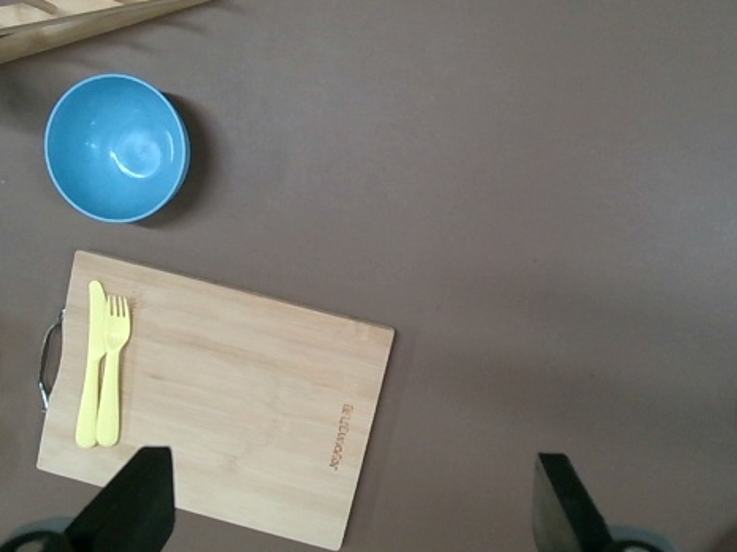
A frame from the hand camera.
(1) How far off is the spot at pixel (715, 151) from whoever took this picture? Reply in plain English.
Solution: Estimated at 22.3 in.
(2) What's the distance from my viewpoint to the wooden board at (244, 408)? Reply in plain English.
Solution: The depth is 24.8 in.
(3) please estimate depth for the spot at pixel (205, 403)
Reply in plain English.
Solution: About 25.0 in from the camera.
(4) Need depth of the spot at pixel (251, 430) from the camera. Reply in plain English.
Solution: Close to 24.9 in.
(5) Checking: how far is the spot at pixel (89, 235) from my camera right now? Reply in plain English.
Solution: Maybe 25.0 in.
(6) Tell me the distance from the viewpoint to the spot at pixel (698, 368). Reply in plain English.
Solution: Somewhere near 23.4 in.
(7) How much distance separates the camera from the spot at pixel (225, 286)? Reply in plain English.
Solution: It's roughly 24.7 in from the lens.
